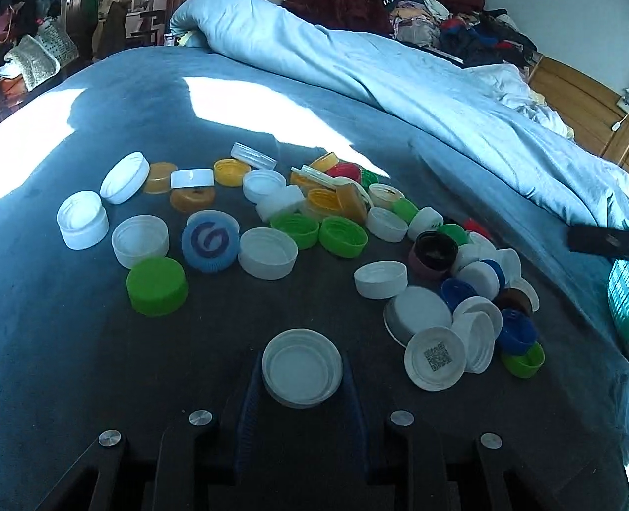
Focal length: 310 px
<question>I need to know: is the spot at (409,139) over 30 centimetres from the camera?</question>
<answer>yes</answer>
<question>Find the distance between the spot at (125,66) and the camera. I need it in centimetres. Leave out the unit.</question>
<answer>50.4</answer>
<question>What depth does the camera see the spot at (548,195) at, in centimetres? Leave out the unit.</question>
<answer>45.3</answer>
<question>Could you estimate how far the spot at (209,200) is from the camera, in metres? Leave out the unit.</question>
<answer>0.185</answer>
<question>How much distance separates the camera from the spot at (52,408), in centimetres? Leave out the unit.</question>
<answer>7.5</answer>
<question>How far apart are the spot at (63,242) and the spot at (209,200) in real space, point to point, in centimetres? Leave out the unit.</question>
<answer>9.9</answer>
